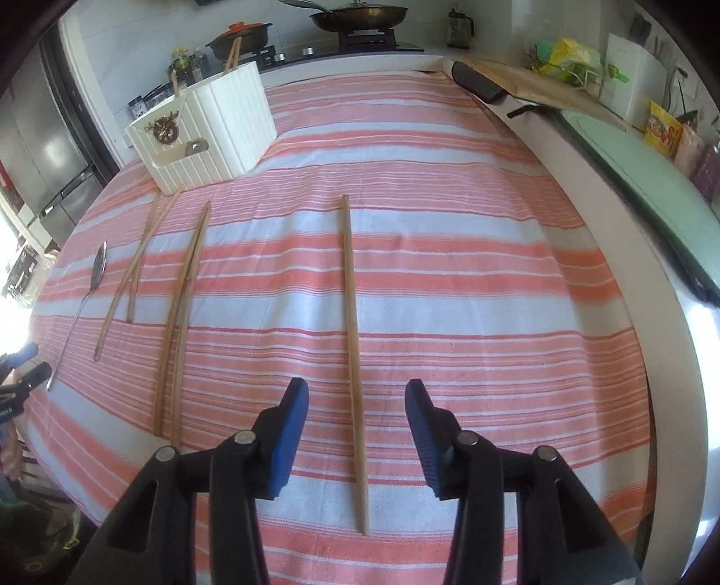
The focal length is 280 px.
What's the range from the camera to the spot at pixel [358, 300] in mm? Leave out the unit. 170
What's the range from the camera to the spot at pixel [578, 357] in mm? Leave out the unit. 127
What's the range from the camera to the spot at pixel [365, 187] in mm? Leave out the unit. 226
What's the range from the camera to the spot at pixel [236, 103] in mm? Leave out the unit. 214
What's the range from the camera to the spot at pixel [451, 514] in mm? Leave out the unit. 102
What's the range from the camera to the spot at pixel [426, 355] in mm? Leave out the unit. 148
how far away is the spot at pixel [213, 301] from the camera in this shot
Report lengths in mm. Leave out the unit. 186
